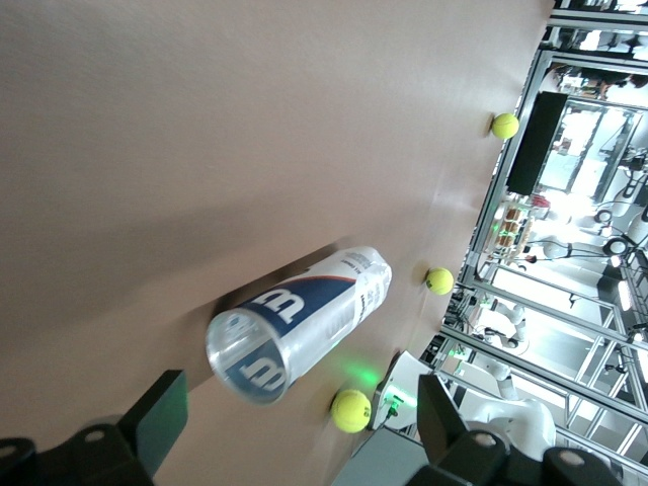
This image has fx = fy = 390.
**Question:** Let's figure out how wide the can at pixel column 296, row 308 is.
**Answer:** 2.8in

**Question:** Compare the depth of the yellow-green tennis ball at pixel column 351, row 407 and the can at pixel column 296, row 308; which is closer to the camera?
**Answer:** the can

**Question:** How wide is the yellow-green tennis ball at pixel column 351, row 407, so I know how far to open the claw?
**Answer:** 2.5in

